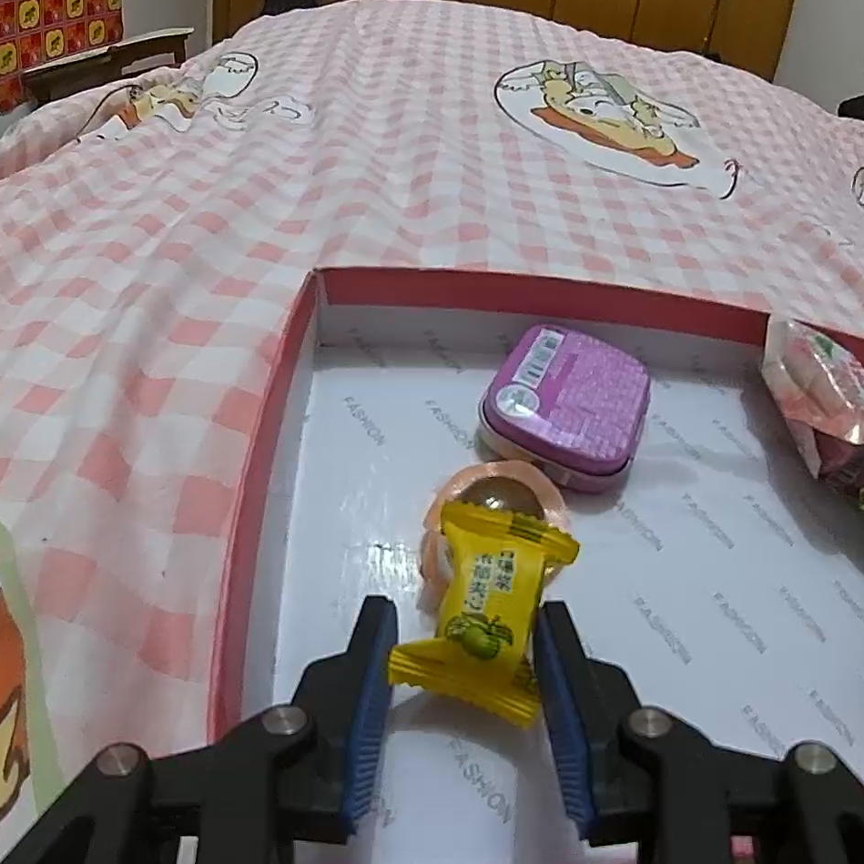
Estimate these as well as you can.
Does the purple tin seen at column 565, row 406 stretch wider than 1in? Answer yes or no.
Yes
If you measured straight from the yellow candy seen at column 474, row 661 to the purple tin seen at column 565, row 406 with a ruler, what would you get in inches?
As the crow flies, the yellow candy seen at column 474, row 661 to the purple tin seen at column 565, row 406 is 3.3in.
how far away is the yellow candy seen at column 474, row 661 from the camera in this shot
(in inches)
The estimated depth of the yellow candy seen at column 474, row 661 from the camera is 4.2in.
